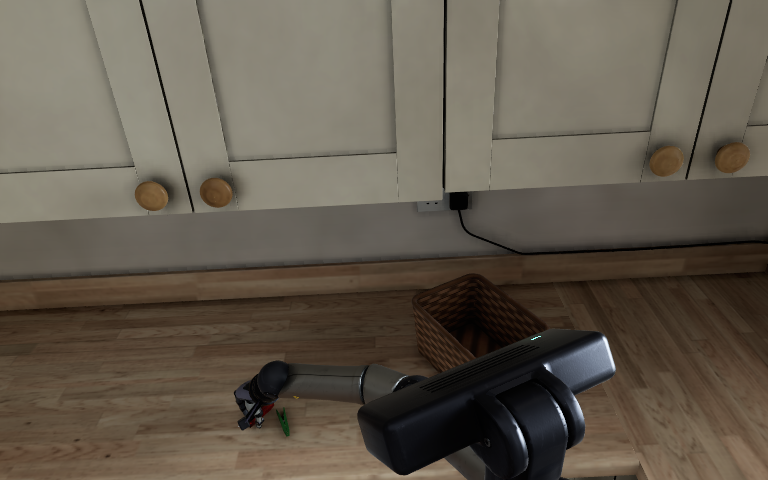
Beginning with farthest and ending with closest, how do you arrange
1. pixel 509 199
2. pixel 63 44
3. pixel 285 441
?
1. pixel 509 199
2. pixel 285 441
3. pixel 63 44

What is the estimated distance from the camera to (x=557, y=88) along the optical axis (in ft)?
3.309

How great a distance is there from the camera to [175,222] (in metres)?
1.488

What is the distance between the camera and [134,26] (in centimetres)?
93.3

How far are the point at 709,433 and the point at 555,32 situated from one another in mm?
851

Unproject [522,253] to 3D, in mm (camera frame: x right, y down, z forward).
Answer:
(380, 37, 1529)

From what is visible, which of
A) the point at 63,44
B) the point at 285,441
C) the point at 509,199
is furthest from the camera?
the point at 509,199

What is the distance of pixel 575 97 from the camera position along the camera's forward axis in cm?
101.8

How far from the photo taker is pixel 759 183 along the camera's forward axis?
4.811ft

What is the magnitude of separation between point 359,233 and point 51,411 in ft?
2.752

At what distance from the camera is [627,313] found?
1464mm

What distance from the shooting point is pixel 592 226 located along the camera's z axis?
1.523m

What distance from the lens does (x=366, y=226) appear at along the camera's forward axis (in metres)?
1.507

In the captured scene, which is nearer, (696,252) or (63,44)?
(63,44)

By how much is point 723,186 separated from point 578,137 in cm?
67.5

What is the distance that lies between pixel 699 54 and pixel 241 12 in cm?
79.5

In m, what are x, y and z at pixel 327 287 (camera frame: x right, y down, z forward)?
(-0.161, 0.135, 1.586)

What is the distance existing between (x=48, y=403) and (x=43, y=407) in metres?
0.013

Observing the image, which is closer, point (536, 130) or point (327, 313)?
point (536, 130)

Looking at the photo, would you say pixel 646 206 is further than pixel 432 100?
Yes

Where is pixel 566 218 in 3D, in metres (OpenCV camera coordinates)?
(0.494, -0.058, 1.508)

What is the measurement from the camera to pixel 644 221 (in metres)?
1.518

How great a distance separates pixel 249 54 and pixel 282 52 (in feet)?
0.188
